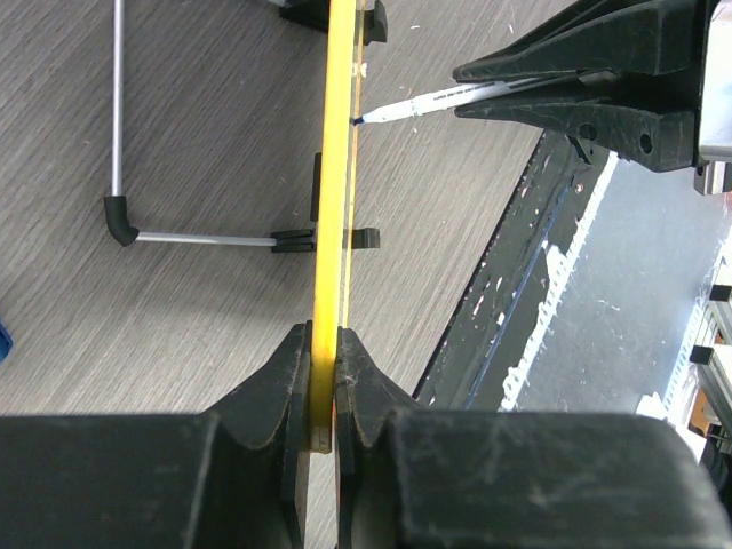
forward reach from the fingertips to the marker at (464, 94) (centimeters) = 14.9
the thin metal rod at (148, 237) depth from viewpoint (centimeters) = 26.5
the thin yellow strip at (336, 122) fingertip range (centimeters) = 6.5
